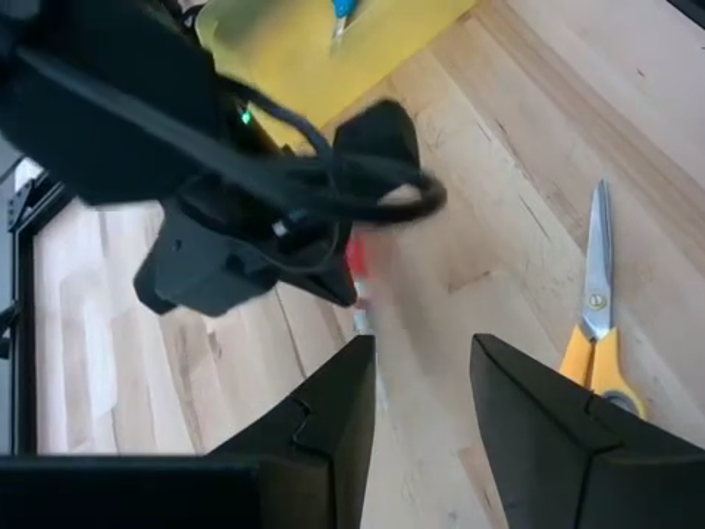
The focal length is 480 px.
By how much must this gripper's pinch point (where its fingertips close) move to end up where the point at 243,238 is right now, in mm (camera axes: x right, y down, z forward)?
(-61, -31, 90)

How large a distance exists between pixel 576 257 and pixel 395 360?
0.141 m

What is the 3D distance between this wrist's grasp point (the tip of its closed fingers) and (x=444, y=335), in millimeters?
225

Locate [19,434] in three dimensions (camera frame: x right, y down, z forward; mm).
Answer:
(-371, 190, 549)

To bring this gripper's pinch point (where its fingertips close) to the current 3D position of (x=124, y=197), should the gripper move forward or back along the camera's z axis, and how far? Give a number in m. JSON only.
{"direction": "forward", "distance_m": 0.050}

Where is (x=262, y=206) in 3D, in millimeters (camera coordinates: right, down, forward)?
(-39, -26, 213)

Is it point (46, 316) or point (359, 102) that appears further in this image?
point (46, 316)

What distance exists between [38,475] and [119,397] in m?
0.522

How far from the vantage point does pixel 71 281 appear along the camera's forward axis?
2.017ft

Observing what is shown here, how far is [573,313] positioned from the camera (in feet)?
0.934

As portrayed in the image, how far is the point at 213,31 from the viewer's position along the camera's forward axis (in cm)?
51.0

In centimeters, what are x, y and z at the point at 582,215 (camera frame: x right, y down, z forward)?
(14.9, -3.2, 29.9)

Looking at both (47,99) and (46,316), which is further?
(46,316)

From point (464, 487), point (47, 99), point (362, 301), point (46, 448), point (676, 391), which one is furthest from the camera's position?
point (46, 448)

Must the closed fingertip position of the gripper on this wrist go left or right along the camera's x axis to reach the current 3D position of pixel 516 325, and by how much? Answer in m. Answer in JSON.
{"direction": "right", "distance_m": 0.089}

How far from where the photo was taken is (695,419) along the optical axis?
23.6 centimetres

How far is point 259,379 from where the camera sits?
1.327 feet

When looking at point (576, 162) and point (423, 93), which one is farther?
point (423, 93)

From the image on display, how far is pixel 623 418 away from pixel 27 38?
0.167 m

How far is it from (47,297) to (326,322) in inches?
17.67

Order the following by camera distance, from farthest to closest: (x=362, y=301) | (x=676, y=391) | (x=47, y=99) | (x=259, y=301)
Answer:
(x=259, y=301) > (x=362, y=301) > (x=676, y=391) > (x=47, y=99)

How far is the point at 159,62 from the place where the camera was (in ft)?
0.472

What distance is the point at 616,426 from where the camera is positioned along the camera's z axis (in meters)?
0.062

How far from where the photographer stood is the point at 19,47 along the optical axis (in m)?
0.135

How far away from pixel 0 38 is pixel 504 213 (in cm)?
28.1

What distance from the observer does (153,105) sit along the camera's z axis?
148 millimetres

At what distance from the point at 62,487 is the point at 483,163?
1.138ft
